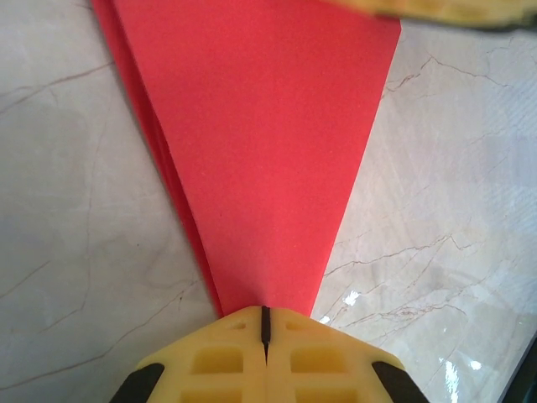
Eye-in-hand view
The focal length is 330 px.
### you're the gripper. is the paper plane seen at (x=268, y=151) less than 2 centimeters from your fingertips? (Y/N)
N.

